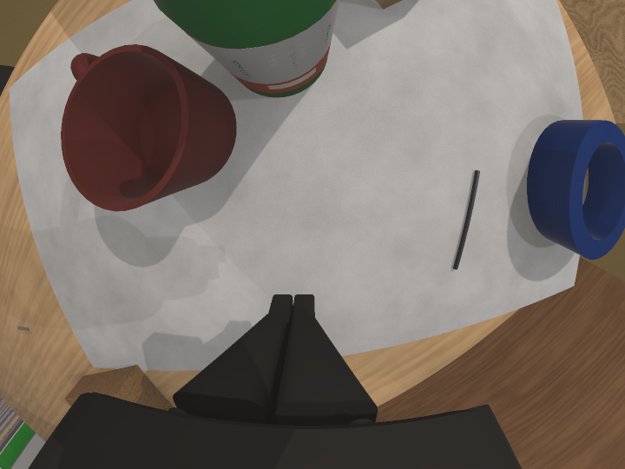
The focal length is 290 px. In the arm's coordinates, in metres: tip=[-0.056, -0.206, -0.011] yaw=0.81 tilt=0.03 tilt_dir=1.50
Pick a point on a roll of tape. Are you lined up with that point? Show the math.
Roll of tape: at (565, 182)
Where the gripper would land: (300, 239)
Error right in the picture ~ 0.177 m
Error up in the picture ~ 0.049 m
Picture right, in the arm's axes = (cos(yaw), sin(yaw)) = (cos(0.81), sin(0.81)) = (0.689, 0.724)
Picture up, in the arm's axes = (-sin(yaw), cos(yaw)) = (-0.724, 0.689)
Move = error right * picture right + error up * picture up = 0.177 * (0.689, 0.724) + 0.049 * (-0.724, 0.689) = (0.086, 0.162) m
Goal = tip + move = (-0.056, -0.206) + (0.086, 0.162) = (0.030, -0.044) m
Length of the move = sqrt(0.086**2 + 0.162**2) = 0.183 m
Lined up (within 0.02 m)? 0.183 >= 0.02, so no
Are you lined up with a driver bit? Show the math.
Driver bit: at (467, 220)
Where the gripper would land: (300, 239)
Error right in the picture ~ 0.119 m
Error up in the picture ~ 0.013 m
Picture right, in the arm's axes = (cos(yaw), sin(yaw)) = (cos(0.81), sin(0.81)) = (0.689, 0.724)
Picture up, in the arm's axes = (-sin(yaw), cos(yaw)) = (-0.724, 0.689)
Move = error right * picture right + error up * picture up = 0.119 * (0.689, 0.724) + 0.013 * (-0.724, 0.689) = (0.073, 0.095) m
Goal = tip + move = (-0.056, -0.206) + (0.073, 0.095) = (0.017, -0.111) m
Length of the move = sqrt(0.073**2 + 0.095**2) = 0.120 m
Lined up (within 0.02 m)? 0.120 >= 0.02, so no
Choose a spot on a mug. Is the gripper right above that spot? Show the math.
Mug: at (142, 128)
Where the gripper would land: (300, 239)
Error right in the picture ~ -0.106 m
Error up in the picture ~ 0.083 m
Picture right, in the arm's axes = (cos(yaw), sin(yaw)) = (cos(0.81), sin(0.81)) = (0.689, 0.724)
Picture up, in the arm's axes = (-sin(yaw), cos(yaw)) = (-0.724, 0.689)
Move = error right * picture right + error up * picture up = -0.106 * (0.689, 0.724) + 0.083 * (-0.724, 0.689) = (-0.133, -0.020) m
Goal = tip + move = (-0.056, -0.206) + (-0.133, -0.020) = (-0.189, -0.226) m
Length of the move = sqrt((-0.133)**2 + (-0.020)**2) = 0.134 m
Lined up (within 0.02 m)? 0.134 >= 0.02, so no
